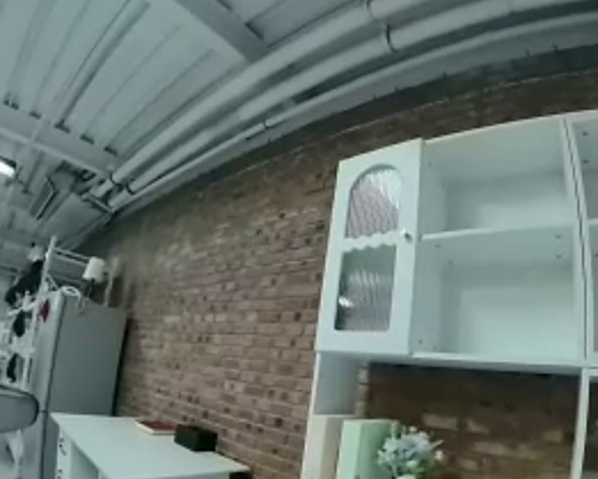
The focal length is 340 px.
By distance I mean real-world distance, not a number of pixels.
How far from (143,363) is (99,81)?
2024 mm

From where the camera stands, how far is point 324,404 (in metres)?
0.945

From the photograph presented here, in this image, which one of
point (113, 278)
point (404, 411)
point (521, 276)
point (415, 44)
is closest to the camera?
point (521, 276)

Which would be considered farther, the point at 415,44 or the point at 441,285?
the point at 415,44

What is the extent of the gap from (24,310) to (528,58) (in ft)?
13.782

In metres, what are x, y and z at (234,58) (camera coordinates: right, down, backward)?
(-0.345, -0.972, -1.846)

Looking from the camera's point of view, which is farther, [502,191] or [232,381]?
[232,381]

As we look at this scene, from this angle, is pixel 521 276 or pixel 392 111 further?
pixel 392 111

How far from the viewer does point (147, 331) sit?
235.2cm

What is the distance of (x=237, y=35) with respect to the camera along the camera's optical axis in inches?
71.02

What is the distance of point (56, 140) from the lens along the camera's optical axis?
2.829 meters

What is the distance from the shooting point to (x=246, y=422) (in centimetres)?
144.5

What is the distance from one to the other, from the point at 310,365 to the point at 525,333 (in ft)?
2.730

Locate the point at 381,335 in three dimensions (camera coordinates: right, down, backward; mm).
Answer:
(213, 244, -851)

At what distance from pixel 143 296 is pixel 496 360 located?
8.380ft

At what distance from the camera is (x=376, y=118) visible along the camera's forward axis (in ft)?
5.506

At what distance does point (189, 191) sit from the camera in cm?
269.9

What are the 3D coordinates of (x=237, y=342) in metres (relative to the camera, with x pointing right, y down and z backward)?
(-0.319, 0.508, -1.684)

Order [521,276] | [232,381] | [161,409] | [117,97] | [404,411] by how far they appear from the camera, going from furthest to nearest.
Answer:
[117,97], [161,409], [232,381], [404,411], [521,276]

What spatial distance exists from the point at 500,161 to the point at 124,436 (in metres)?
2.020

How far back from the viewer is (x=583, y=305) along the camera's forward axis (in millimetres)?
588

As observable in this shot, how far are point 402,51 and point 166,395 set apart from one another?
7.348 ft

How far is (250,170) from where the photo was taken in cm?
220.8
